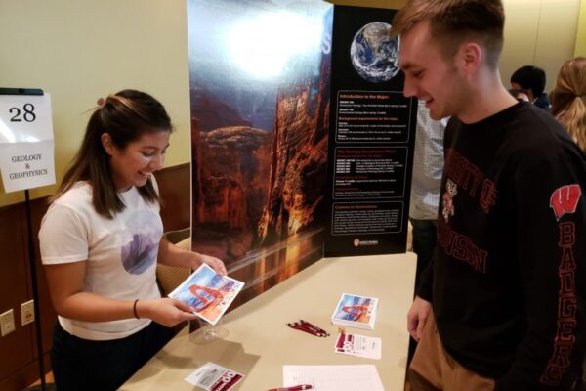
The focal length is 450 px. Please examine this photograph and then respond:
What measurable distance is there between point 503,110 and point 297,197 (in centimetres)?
112

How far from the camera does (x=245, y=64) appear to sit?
1.57m

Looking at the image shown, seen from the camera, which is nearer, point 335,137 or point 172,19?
point 335,137

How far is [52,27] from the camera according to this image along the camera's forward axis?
7.08ft

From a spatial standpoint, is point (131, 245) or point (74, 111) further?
point (74, 111)

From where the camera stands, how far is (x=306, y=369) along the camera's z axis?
1.39 meters

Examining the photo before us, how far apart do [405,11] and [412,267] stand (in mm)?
1414

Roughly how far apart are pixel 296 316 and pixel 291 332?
0.12m

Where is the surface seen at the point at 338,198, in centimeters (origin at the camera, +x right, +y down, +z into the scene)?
(22, 2, 224)

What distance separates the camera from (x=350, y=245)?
7.64 ft

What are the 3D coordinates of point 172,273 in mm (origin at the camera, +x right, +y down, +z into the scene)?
(-496, 319, 1861)

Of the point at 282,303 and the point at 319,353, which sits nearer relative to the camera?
the point at 319,353

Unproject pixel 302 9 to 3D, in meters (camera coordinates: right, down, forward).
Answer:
(0.04, -0.74, 1.79)

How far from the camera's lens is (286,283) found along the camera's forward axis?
199 cm

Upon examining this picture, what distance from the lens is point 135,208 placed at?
4.56 ft

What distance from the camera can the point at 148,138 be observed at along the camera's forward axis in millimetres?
1293

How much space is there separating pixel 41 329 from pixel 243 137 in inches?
64.6

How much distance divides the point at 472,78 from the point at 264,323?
3.61ft

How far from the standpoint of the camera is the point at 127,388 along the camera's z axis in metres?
1.27

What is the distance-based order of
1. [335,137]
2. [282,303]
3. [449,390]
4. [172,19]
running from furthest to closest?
[172,19] > [335,137] > [282,303] > [449,390]

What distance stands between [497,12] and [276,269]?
1.32m

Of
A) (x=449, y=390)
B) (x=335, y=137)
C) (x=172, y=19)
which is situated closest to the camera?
(x=449, y=390)

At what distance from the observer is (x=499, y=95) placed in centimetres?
103
